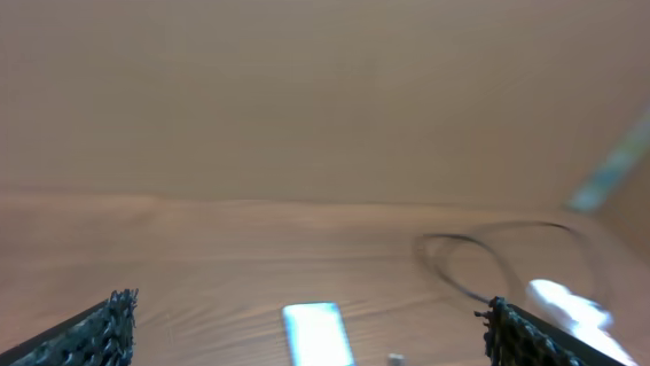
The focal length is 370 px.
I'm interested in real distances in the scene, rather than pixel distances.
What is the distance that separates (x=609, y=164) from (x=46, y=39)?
1.20 meters

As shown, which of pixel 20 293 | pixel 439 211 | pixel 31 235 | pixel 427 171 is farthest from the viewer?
pixel 439 211

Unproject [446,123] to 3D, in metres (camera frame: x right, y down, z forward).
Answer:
(0.240, -0.118, 0.746)

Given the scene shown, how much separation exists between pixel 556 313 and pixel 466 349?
8.24 inches

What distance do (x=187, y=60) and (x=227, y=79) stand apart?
0.07 metres

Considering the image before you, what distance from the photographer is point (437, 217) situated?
2.767 ft

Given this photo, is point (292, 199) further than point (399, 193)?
No

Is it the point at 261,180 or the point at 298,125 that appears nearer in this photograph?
the point at 298,125

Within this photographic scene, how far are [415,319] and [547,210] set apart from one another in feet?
1.98

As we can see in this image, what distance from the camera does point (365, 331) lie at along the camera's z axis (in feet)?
1.84

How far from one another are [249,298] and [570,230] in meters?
0.82

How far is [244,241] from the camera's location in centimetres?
64.7

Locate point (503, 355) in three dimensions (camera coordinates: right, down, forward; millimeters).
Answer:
(43, 41, 90)

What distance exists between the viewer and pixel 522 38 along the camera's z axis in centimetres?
66.8

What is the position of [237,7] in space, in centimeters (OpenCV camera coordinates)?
(-12.3, -24.6, 52.0)

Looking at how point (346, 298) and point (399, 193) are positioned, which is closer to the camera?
point (346, 298)

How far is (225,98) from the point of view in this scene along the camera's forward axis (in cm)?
60.2

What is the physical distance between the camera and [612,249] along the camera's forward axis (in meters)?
0.91

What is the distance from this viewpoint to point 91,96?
21.66 inches

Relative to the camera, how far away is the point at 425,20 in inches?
23.77

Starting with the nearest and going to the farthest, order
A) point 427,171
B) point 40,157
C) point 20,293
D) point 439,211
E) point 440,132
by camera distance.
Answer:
1. point 20,293
2. point 40,157
3. point 440,132
4. point 427,171
5. point 439,211

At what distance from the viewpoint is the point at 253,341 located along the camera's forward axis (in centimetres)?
50.4

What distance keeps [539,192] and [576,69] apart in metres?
0.33
